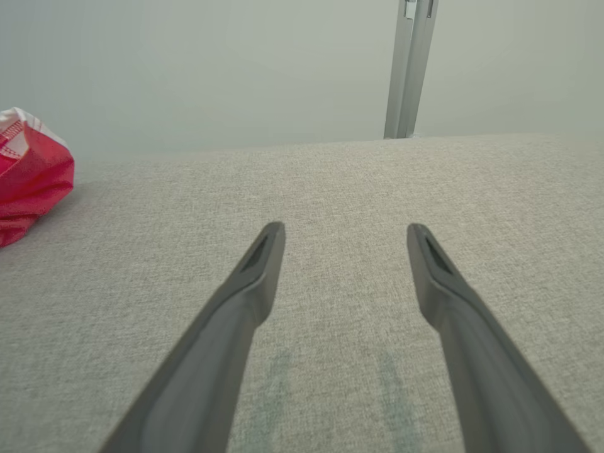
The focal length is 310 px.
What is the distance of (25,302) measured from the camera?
0.180 m

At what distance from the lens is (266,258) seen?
87 mm

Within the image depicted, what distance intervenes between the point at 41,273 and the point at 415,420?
0.732ft

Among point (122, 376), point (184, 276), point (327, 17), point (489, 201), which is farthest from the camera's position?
point (327, 17)

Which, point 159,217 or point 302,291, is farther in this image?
point 159,217

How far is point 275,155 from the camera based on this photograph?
1.057 ft

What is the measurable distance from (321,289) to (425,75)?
0.584 m

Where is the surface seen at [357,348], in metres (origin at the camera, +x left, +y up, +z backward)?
(-0.027, -0.058, -0.144)

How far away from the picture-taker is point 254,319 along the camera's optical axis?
8.0cm

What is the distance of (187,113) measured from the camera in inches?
23.31

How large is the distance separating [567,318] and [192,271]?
20.9cm

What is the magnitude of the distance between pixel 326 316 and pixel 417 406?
0.057 m

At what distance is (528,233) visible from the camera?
0.194 m

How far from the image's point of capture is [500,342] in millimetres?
62

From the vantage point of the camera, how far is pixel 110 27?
1.635ft

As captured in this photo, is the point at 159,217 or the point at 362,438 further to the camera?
the point at 159,217

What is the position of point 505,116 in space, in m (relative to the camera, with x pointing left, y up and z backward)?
(-0.469, 0.255, -0.639)

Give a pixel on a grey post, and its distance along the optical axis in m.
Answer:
(409, 69), 0.571 m
